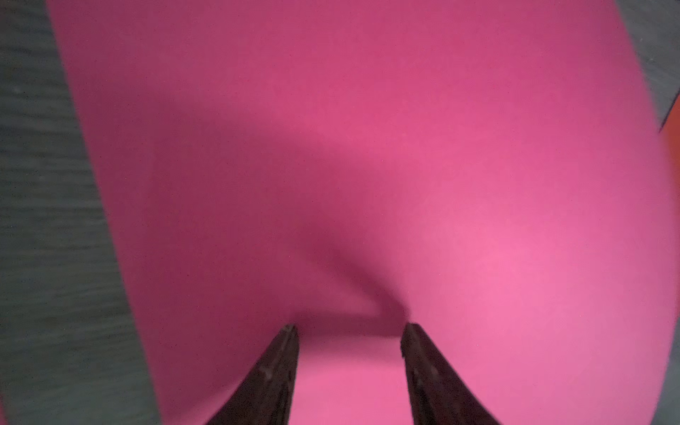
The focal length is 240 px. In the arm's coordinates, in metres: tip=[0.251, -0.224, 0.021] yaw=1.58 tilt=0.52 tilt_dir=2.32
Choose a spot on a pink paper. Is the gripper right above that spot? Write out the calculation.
Pink paper: at (360, 167)
Where the gripper would land: (345, 339)
Error right in the picture ≈ 0.002 m
Error up in the picture ≈ 0.064 m
Picture right, in the arm's axes = (cos(yaw), sin(yaw)) = (cos(1.58), sin(1.58)) = (-0.009, 1.000)
Picture up, in the arm's axes = (-sin(yaw), cos(yaw)) = (-1.000, -0.009)
Move = error right * picture right + error up * picture up = 0.002 * (-0.009, 1.000) + 0.064 * (-1.000, -0.009) = (-0.064, 0.001) m
Goal = tip + move = (0.251, -0.224) + (-0.064, 0.001) = (0.187, -0.223) m
Length of the move = sqrt((-0.064)^2 + 0.001^2) = 0.064 m
Lined up (within 0.02 m)? 0.064 >= 0.02, so no
